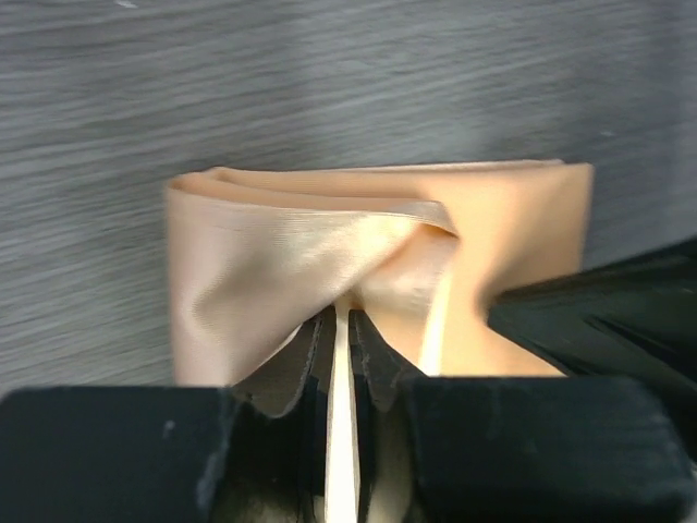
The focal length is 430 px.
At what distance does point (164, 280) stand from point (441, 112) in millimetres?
109

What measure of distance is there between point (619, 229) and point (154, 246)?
0.604 ft

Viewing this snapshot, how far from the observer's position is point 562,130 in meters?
0.163

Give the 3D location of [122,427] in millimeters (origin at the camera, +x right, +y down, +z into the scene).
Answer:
(-17, 12, 32)

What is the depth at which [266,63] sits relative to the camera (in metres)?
0.130

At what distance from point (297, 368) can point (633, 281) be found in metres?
0.108

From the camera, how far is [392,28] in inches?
5.40

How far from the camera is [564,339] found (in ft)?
0.492

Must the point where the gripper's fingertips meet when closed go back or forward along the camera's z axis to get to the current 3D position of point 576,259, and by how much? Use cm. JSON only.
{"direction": "forward", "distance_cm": 2.9}

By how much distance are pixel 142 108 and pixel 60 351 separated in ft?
0.267

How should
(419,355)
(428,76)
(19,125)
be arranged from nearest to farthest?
(19,125), (428,76), (419,355)

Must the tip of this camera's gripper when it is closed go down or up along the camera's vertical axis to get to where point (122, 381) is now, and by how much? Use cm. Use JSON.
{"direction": "down", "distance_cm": 2.2}

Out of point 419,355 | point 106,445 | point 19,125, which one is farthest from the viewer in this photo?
point 419,355

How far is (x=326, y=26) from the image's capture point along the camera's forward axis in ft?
0.433

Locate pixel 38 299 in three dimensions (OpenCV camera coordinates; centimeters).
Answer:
(-9.6, 1.1, 13.1)

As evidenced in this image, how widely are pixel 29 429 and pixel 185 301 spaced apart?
10.6 centimetres

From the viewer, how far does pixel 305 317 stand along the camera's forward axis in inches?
5.57

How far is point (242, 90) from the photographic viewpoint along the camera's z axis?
0.130 m

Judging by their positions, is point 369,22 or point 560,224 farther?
point 560,224

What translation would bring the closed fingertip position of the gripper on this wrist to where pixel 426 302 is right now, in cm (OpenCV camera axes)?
(3.1, -0.4, 0.7)

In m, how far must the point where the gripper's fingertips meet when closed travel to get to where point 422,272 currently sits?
0.033

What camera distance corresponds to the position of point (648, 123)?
0.172 m

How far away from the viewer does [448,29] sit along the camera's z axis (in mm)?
142

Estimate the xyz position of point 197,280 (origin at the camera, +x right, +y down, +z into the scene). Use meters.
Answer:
(-0.047, 0.005, 0.132)

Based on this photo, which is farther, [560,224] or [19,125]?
[560,224]

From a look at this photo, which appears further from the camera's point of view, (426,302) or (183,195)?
(426,302)
